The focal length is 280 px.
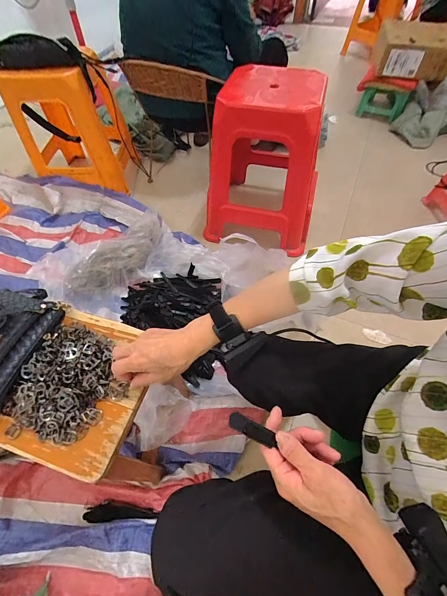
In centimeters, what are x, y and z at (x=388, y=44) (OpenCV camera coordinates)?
(85.6, -131.4, 147.3)

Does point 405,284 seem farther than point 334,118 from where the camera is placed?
No

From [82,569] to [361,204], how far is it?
164.4cm

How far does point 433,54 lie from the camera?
4.769 ft

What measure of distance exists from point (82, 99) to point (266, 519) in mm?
1225

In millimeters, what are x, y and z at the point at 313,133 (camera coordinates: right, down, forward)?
(259, -474, 820)

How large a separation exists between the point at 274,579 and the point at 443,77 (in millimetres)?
2267

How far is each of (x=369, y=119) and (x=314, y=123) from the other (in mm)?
1215

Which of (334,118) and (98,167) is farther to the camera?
(334,118)

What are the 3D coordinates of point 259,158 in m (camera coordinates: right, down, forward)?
(0.159, -0.619, 1.259)

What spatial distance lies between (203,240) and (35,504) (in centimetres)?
97.0

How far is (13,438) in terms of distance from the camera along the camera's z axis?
15.87 inches

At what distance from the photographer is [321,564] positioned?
296mm

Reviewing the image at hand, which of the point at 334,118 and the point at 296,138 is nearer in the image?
the point at 296,138

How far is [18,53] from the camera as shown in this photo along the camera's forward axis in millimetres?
908

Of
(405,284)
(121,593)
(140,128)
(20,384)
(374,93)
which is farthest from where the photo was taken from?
(374,93)

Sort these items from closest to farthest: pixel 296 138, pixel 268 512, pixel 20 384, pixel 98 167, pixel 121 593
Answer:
pixel 268 512
pixel 20 384
pixel 121 593
pixel 296 138
pixel 98 167

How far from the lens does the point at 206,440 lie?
754mm

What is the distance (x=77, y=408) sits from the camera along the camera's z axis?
41.4 centimetres

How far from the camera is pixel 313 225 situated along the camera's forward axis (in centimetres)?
128.7

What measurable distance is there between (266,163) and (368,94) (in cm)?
98.6

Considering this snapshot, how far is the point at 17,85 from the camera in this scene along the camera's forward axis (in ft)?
3.06

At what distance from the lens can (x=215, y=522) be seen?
0.32m
